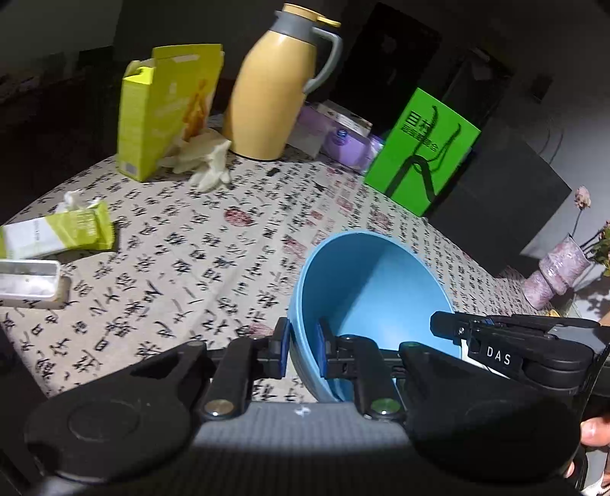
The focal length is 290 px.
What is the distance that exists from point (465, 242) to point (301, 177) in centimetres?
46.1

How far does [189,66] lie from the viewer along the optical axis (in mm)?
341

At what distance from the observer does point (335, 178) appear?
63.5cm

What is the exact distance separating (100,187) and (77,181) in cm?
4.7

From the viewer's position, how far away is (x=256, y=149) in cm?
53.7

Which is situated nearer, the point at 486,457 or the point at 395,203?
the point at 486,457

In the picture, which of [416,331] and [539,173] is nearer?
[416,331]

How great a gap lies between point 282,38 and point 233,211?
12.98 inches

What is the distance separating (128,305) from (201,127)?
1.269 feet

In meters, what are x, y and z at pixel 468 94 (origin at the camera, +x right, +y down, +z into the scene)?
(1.834, -1.776, 2.420)

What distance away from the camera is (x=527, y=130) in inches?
64.46

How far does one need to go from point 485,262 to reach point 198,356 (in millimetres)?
786

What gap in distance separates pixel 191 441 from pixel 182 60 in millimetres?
445

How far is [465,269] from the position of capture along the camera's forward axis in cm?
61.6

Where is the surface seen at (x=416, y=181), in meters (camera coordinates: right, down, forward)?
(0.279, -0.179, 0.653)

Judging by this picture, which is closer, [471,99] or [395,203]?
[395,203]

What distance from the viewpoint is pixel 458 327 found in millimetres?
196

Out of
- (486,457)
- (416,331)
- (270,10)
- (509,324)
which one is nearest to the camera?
(486,457)

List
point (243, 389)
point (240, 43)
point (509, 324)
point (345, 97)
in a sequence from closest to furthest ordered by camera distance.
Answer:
1. point (243, 389)
2. point (509, 324)
3. point (240, 43)
4. point (345, 97)

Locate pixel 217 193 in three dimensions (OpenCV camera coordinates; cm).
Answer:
(-13.7, -9.7, 43.5)

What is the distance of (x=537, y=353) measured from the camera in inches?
4.07

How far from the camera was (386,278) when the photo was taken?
248 mm

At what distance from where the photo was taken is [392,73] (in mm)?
3742
